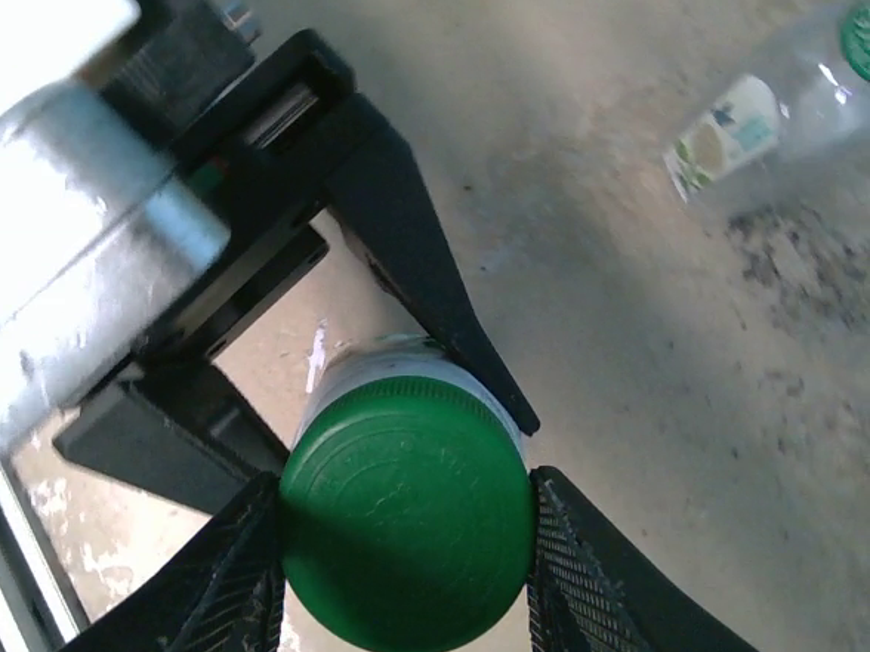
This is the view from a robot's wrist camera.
Prompt: Comparing closeness to the camera, which of these claims is a mistake: the larger dark green cap @ (407, 510) is nearer or the white bottle @ (783, 135) is nearer?
Response: the white bottle is nearer

Prompt: After a quarter turn clockwise, is the larger dark green cap @ (407, 510) below or above the white bottle @ (783, 135)?
Response: above

Prompt: Is it wrong to say that the white bottle @ (783, 135) sits left of the larger dark green cap @ (407, 510) from the camera's point of view?
Response: yes

Prompt: Does the larger dark green cap @ (407, 510) fall short of being as close to the camera as the white bottle @ (783, 135)?
Response: no

